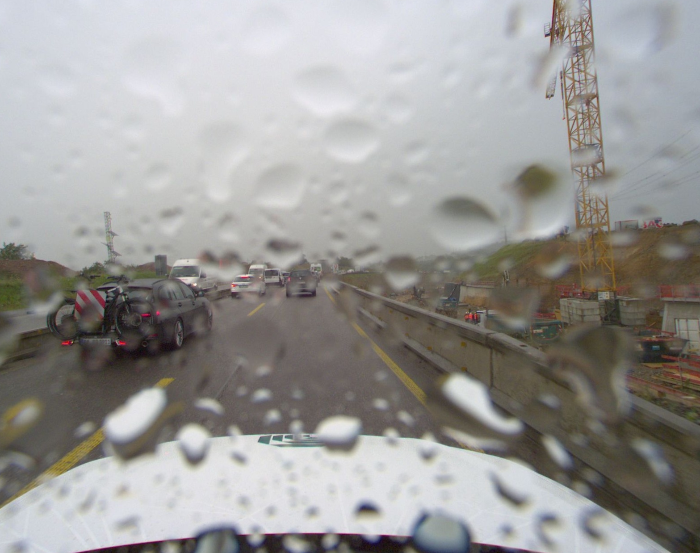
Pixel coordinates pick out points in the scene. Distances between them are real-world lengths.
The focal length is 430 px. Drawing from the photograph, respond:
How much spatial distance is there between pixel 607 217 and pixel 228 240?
29.3 meters

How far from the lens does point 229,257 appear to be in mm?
24628

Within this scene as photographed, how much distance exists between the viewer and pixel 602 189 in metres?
37.2

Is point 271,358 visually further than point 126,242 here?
Yes

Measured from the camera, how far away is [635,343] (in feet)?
102

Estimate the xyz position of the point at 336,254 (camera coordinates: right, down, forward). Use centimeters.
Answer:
(-121, -153, 3121)

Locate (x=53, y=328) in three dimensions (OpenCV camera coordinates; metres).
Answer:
(-4.56, 0.80, 6.05)

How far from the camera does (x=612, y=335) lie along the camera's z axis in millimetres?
33756

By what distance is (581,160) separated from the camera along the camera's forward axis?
37.9 metres

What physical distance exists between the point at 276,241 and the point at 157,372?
1843 centimetres

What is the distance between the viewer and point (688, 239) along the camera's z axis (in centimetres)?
8085

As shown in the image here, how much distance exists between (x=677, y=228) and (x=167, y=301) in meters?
97.7

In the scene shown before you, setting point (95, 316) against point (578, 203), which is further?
point (578, 203)

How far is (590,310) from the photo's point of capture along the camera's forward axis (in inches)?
1400

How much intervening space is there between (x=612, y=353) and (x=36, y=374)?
117 ft

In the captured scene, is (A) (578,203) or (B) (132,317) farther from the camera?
(A) (578,203)

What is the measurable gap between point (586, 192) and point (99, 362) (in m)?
37.9

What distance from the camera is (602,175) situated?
3638cm

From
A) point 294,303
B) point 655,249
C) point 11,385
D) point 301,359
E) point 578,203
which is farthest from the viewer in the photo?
point 655,249

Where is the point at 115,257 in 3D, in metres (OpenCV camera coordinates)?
(-3.80, -0.30, 6.51)

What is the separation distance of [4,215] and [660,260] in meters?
94.0

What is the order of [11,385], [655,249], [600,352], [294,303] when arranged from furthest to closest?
[655,249]
[600,352]
[294,303]
[11,385]

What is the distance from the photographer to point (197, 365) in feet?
23.1
